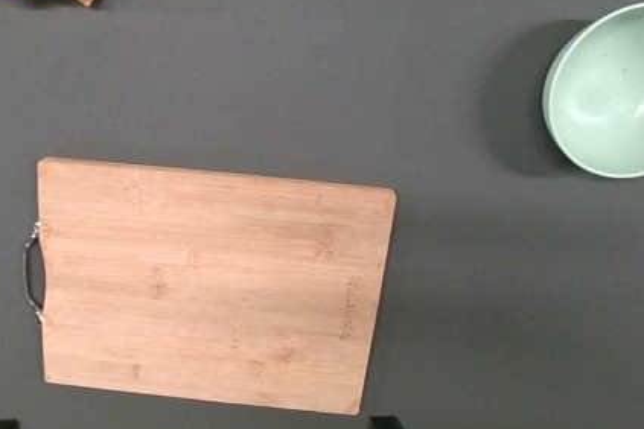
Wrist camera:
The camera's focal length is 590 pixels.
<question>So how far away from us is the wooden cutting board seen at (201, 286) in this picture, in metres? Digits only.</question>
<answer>0.572</answer>
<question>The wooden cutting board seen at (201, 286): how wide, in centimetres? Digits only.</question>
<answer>32.3</answer>
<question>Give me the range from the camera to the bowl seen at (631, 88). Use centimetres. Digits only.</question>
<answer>49.4</answer>
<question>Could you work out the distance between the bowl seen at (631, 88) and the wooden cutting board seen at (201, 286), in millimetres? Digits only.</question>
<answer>413</answer>
